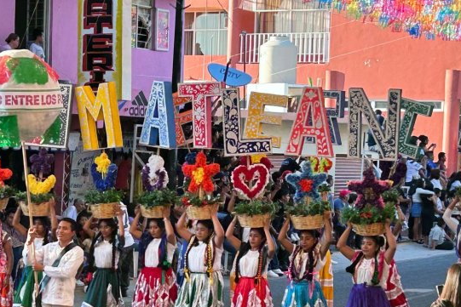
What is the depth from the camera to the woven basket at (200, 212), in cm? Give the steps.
Edges: (186, 213), (211, 212)
Physical size across the line of sight ~ 28.0 cm
Apparent size = sqrt((211 - 186)**2 + (213 - 212)**2) = 25 px
Focal length ~ 1100 px
Distance = focal length * physical size / apparent size = 1100 * 28.0 / 25 = 1232.0 cm
